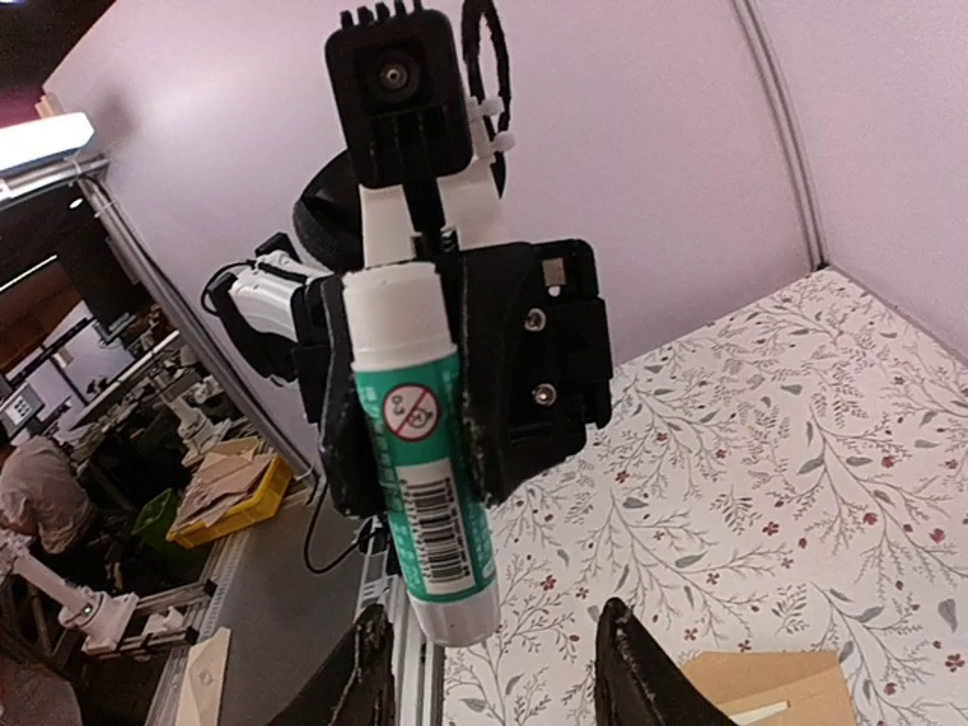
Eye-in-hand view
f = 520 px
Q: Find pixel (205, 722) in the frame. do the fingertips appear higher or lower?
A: Higher.
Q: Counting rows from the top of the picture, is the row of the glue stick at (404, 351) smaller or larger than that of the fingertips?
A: Smaller.
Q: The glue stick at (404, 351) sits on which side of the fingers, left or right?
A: Left.
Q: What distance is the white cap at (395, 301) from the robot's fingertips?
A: About 65 millimeters.
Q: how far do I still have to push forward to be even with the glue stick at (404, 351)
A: About 14 millimeters.
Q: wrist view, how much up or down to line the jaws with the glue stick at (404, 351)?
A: Up 53 millimeters.
